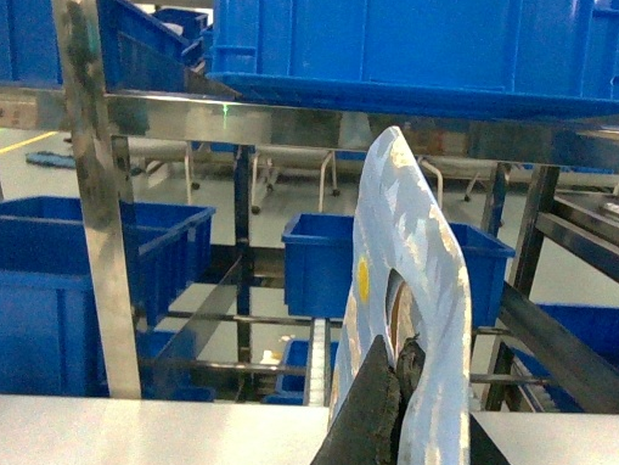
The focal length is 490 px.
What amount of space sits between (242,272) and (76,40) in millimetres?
857

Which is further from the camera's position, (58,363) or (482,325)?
(482,325)

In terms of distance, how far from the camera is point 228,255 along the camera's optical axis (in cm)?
125.9

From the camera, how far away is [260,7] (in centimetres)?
42.5

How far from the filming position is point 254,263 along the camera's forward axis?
50.92 inches

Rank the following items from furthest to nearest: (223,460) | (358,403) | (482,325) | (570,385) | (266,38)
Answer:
(482,325)
(570,385)
(223,460)
(266,38)
(358,403)

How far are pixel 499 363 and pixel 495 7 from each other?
1127 millimetres

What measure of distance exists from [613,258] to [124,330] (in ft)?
2.680

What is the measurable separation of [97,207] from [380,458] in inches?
19.33

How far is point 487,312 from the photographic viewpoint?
3.261ft

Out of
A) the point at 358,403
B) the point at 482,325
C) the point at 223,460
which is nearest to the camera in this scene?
the point at 358,403

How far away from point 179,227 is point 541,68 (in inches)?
29.57

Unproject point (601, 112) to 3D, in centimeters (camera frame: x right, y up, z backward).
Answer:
(28.1, 11.6, -45.0)

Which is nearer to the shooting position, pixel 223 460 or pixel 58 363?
pixel 223 460

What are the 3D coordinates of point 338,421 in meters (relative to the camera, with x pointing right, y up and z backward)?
(0.004, -0.028, -0.072)

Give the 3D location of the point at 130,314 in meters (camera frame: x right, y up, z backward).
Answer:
(-0.193, -0.090, -0.546)

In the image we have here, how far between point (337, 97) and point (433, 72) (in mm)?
91

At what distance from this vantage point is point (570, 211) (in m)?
1.059

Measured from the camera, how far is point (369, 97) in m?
0.455

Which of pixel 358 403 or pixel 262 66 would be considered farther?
pixel 262 66

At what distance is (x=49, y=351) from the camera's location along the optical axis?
25.70 inches

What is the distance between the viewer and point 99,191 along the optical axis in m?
0.496

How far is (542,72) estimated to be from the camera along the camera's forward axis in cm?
42.6
